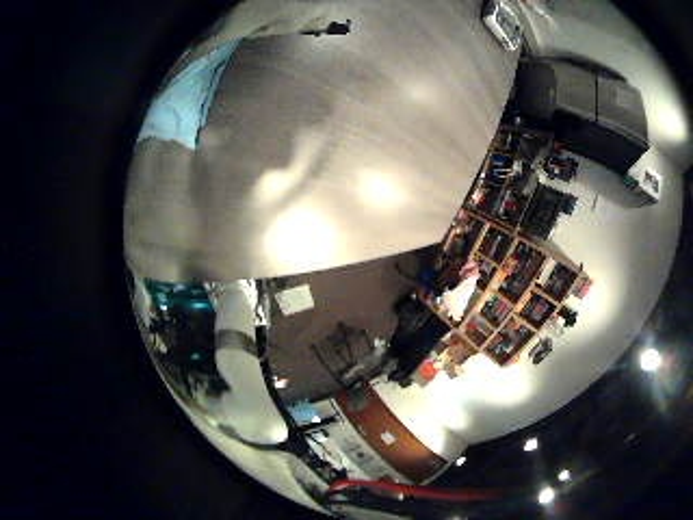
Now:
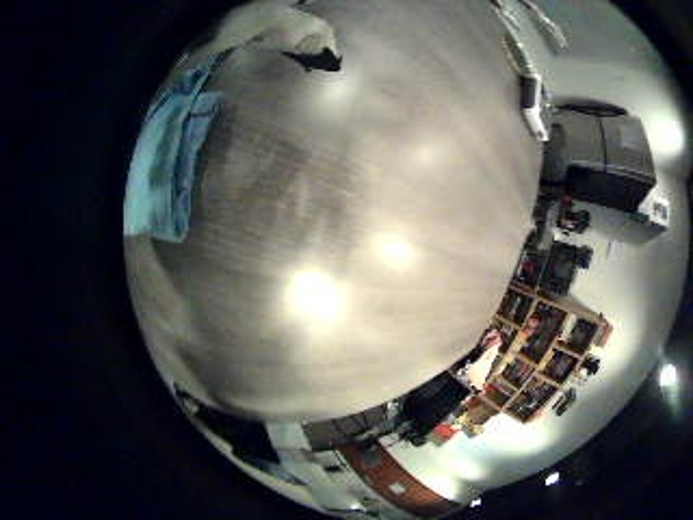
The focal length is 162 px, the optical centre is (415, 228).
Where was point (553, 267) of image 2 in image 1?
[535, 209]
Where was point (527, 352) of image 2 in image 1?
[505, 291]
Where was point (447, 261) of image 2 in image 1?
[389, 88]
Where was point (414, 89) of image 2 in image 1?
out of view
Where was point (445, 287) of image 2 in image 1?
[388, 114]
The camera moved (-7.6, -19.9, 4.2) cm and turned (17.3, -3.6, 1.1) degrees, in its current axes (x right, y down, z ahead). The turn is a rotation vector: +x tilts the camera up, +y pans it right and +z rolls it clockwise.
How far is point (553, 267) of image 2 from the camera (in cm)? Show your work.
Match in image 1: (535, 209)
Lens distortion: too large to triangulate
Estimated depth: about 132.2 cm
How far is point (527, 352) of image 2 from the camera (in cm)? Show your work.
Match in image 1: (505, 291)
Lens distortion: too large to triangulate
Estimated depth: about 131.5 cm
